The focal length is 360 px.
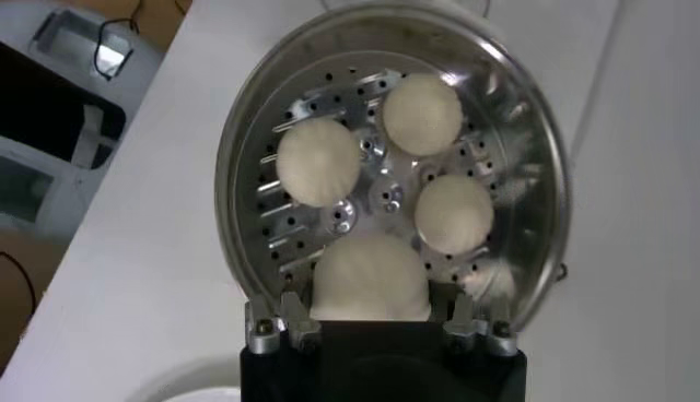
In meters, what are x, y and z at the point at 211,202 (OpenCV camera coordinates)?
(-0.181, 0.000, 0.455)

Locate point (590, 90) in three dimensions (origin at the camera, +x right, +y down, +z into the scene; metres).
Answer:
(0.392, -0.187, 0.590)

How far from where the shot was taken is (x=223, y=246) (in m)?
0.247

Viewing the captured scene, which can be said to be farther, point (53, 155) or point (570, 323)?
point (53, 155)

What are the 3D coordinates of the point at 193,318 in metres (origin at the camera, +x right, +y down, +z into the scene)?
(-0.200, 0.144, 0.442)

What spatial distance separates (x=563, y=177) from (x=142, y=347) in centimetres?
49.4

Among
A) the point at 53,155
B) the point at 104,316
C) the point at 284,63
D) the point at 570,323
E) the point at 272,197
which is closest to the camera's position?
the point at 284,63

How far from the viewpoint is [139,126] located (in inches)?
17.51

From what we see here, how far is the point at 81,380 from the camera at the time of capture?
16.28 inches

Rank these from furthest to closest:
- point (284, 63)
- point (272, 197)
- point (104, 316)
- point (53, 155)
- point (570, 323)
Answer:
point (53, 155) → point (570, 323) → point (104, 316) → point (272, 197) → point (284, 63)

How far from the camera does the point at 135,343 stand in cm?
42.7

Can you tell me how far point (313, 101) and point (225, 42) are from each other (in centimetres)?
22.1

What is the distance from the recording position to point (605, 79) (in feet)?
1.919

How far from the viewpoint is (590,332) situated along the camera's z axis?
0.547 metres

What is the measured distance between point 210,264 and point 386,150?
10.58 inches

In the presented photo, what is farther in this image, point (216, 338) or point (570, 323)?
point (570, 323)

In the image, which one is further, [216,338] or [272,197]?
[216,338]

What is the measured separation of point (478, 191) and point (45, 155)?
986 millimetres

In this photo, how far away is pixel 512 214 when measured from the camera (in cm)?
35.2

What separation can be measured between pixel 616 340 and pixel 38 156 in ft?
4.020

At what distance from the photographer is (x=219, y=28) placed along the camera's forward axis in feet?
1.545

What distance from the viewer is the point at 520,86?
1.016 feet

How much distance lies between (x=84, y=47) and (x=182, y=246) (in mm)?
839
